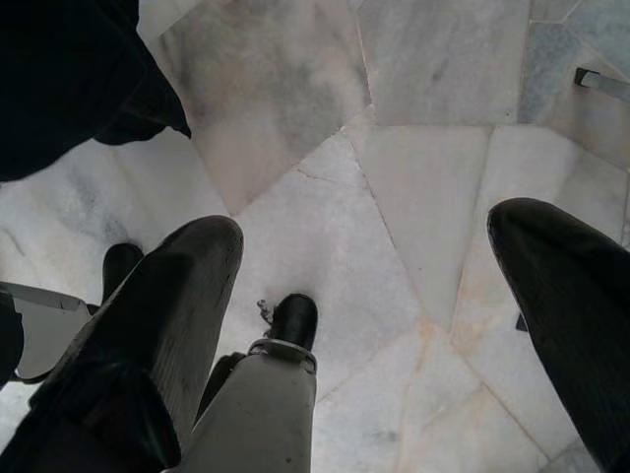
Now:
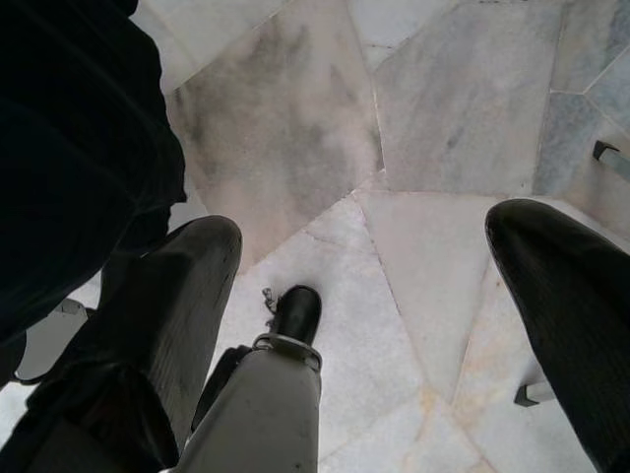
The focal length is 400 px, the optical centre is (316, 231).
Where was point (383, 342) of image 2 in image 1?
[379, 275]
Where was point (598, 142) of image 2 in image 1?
[578, 69]
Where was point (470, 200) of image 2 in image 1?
[457, 131]
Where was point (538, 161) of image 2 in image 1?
[521, 89]
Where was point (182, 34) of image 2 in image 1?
out of view
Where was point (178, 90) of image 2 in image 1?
[163, 35]
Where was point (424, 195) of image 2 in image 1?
[412, 128]
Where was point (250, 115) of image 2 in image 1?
[237, 57]
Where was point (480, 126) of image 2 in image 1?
[464, 58]
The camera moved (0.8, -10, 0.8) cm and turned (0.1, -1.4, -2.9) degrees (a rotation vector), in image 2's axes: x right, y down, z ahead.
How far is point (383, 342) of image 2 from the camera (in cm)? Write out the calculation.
Match in image 1: (379, 275)
Lens distortion: small
With the camera's turn undone = (379, 275) rotated by (-0.1, 1.4, 2.9) degrees = (387, 279)
Disparity in y = 279 − 342 = -63 px
Pixels from centre = 279 − 231 = 48 px
Depth = (focal length × move down − pixels from centre × move ahead) / disparity = (400 × (-10) − 48 × 0.8) / (-63) = (-4000 − 38.4) / (-63) = -4038.4 / (-63) = 64.1 cm
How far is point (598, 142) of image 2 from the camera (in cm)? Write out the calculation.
Match in image 1: (578, 69)
Lens distortion: small
With the camera's turn undone = (578, 69) rotated by (-0.1, 1.4, 2.9) degrees = (600, 81)
Disparity in y = 81 − 142 = -61 px
Pixels from centre = 81 − 231 = -150 px
Depth = (focal length × move down − pixels from centre × move ahead) / disparity = (400 × (-10) − (-150) × 0.8) / (-61) = (-4000 − (-120)) / (-61) = -3880 / (-61) = 63.6 cm
